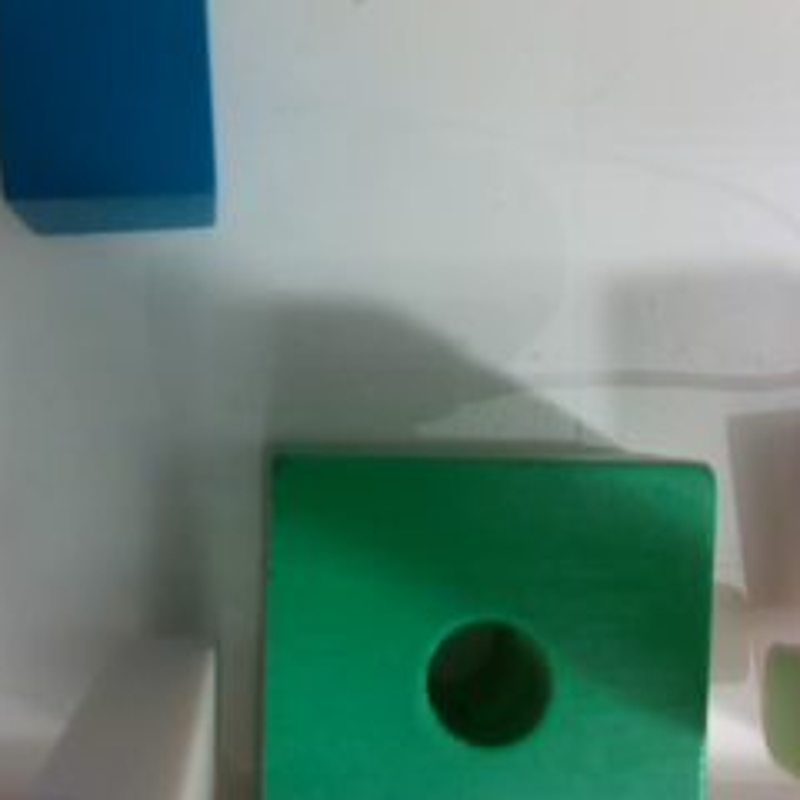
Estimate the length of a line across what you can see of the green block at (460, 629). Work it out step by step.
Physical span ≈ 5.8 cm
Edge pixels: (269, 625), (709, 636)
Span in the image = √((709 - 269)² + (636 - 625)²) = 440 px
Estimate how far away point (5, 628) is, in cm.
16.6
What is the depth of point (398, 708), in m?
0.138
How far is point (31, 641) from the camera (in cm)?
16.6
